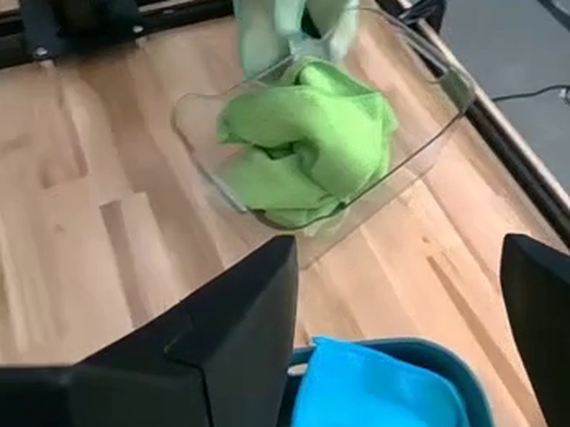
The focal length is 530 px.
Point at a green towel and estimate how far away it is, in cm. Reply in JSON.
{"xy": [316, 123], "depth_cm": 41.7}
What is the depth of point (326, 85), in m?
0.48
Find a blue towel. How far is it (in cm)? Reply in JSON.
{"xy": [377, 409], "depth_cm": 33.8}
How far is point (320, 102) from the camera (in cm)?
42.0
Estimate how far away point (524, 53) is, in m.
2.02
